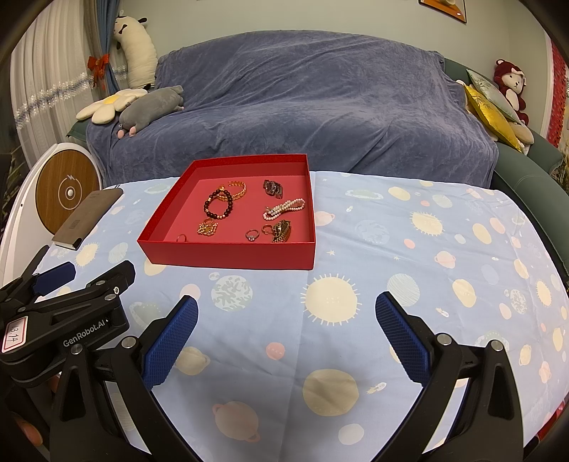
Of pixel x=277, y=352 and pixel x=403, y=227, nearest the camera position is pixel x=277, y=352.
The distance from the camera to pixel x=383, y=73 minus the distance to pixel x=252, y=311 comes out to 717 mm.
Measured in 3D, the distance from pixel x=293, y=288 to pixel x=413, y=338 is 198 mm.
